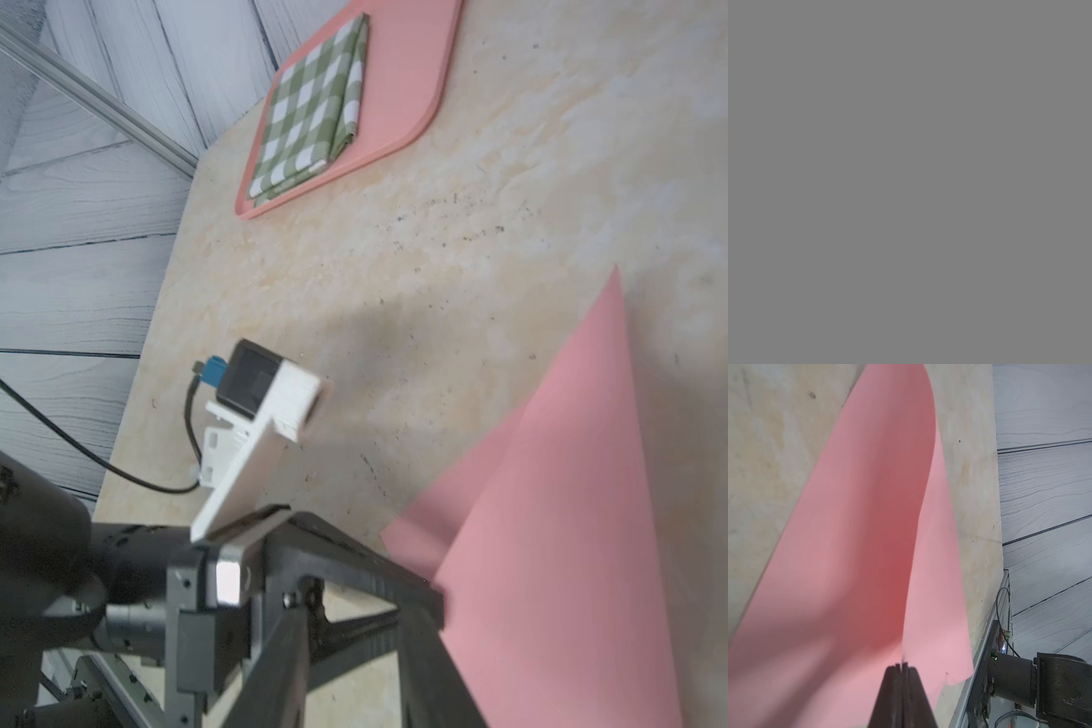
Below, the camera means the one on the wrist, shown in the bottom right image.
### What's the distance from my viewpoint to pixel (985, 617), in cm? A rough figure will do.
37

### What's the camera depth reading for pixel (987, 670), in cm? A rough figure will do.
31

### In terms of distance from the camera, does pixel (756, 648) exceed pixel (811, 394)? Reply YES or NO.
NO

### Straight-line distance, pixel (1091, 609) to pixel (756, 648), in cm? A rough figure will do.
71

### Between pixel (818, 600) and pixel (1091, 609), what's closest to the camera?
pixel (818, 600)

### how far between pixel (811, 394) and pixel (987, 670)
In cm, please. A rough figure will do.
37

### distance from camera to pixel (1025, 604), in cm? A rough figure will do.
61

